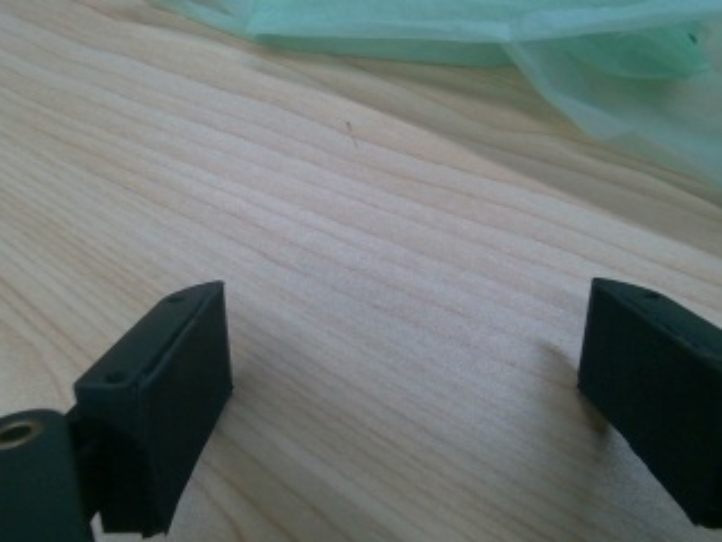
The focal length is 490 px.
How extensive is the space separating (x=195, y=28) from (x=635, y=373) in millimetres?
166

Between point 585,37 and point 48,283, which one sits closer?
point 48,283

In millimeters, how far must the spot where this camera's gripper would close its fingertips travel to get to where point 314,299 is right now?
19

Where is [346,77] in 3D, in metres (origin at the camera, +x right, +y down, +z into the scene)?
(-0.004, -0.060, 0.152)

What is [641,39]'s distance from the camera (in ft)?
0.471

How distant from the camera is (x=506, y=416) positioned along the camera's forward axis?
10.0 centimetres

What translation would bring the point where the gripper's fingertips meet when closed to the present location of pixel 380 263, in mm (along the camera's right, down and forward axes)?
(-4, -8, 6)

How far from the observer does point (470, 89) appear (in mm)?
149

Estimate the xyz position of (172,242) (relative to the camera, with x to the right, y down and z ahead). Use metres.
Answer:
(-0.047, -0.007, 0.122)

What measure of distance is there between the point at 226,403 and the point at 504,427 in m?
0.057

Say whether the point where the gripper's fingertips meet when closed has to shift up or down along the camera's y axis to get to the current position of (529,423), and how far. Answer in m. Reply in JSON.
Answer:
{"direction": "down", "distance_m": 0.024}

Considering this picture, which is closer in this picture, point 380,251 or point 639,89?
point 380,251

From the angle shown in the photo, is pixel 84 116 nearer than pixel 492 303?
No

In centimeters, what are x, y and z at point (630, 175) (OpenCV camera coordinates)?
(7.3, -2.6, 13.2)

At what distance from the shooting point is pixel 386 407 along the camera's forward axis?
0.333 ft

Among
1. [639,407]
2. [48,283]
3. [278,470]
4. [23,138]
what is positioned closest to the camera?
[639,407]

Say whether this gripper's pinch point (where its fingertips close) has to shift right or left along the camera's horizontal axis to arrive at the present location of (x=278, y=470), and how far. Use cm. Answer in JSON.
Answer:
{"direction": "left", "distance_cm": 2.5}

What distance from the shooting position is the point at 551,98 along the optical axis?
14.5 centimetres

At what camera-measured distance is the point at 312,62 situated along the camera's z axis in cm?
15.6

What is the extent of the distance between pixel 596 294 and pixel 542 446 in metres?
0.034

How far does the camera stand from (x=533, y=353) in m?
0.107

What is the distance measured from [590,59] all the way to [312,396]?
0.130 m

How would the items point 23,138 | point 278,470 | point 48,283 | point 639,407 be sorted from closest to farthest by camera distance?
point 639,407 < point 278,470 < point 48,283 < point 23,138

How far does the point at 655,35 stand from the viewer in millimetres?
142

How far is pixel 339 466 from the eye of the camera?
0.314 feet

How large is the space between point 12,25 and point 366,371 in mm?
172
